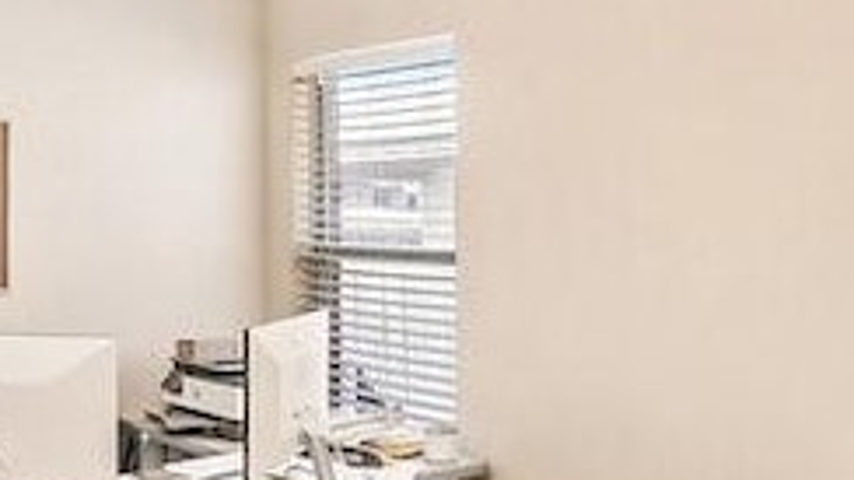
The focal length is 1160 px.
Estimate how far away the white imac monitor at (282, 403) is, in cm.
281.8
